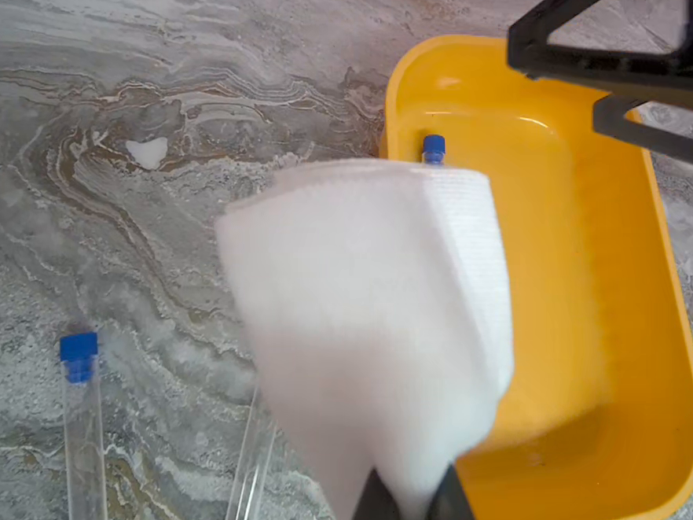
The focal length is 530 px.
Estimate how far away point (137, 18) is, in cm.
32.1
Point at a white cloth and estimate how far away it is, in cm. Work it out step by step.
Location: (364, 269)
Edge pixels: (257, 367), (510, 313)
Size in pixels = √((510 − 257)² + (367 − 313)²) = 259 px
Real size ≈ 4.6 cm
Depth = focal length × real size ÷ size in pixels = 530 × 4.6 ÷ 259 = 9.4 cm
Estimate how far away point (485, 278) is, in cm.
9.5
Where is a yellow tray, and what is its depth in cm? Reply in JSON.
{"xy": [584, 466], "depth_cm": 30.7}
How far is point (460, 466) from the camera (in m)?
0.29
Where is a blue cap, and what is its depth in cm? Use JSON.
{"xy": [82, 344], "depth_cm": 25.2}
